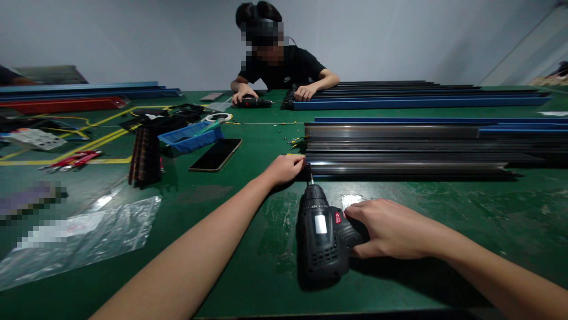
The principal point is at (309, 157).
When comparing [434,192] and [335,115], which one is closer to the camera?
[434,192]

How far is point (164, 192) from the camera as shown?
314 mm

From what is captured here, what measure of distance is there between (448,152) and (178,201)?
634 millimetres

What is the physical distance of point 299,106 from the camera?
656 millimetres

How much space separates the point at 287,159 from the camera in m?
0.314

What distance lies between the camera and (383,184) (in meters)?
0.327

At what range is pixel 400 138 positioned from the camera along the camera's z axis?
41.9 cm

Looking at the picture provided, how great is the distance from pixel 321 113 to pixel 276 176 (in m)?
0.522

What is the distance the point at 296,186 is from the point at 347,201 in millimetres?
117

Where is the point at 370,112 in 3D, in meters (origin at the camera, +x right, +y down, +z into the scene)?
(0.282, -0.276, 0.658)

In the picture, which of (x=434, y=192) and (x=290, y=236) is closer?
(x=290, y=236)

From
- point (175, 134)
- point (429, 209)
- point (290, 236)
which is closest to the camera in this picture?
point (290, 236)

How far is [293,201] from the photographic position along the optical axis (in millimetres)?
293

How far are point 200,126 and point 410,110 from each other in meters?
0.862

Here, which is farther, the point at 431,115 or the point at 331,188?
the point at 431,115

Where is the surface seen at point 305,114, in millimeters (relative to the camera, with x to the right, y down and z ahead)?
(-15, -259, 654)

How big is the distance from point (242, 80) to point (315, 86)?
51.3 cm

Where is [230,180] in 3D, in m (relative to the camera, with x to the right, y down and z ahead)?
(-0.186, 0.074, 0.340)

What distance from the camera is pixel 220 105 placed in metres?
0.726

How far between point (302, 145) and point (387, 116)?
48.3 cm

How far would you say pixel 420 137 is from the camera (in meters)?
0.421

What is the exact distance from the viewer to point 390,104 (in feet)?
2.104

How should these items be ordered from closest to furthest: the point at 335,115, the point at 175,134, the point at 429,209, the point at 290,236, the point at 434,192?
the point at 290,236 → the point at 429,209 → the point at 434,192 → the point at 175,134 → the point at 335,115
